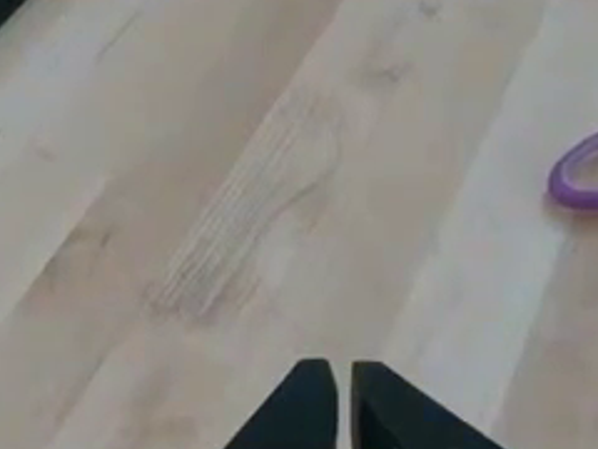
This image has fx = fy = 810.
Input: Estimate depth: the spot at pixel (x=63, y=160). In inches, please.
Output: 14.4
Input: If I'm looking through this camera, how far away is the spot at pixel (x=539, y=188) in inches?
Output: 13.4
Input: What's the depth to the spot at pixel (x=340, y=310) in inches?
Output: 12.3
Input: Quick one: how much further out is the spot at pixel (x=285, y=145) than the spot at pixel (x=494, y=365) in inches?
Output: 2.7
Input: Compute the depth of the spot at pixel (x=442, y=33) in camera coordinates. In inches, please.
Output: 15.7
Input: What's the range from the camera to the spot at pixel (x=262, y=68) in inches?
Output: 15.4
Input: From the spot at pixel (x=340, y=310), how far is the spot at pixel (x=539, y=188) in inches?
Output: 4.0
